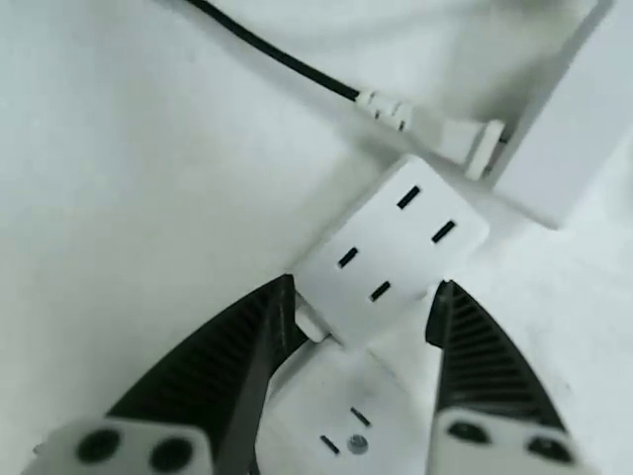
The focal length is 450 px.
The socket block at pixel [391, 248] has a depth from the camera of 12.7 cm.
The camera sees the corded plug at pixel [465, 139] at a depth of 11.0 cm.
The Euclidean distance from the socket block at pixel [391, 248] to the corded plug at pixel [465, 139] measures 3.6 cm.
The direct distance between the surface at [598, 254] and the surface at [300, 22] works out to 10.9 cm.
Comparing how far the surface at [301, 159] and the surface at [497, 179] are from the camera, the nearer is the surface at [497, 179].
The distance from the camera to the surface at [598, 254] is 12.6 cm.
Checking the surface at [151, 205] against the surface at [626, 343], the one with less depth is the surface at [626, 343].
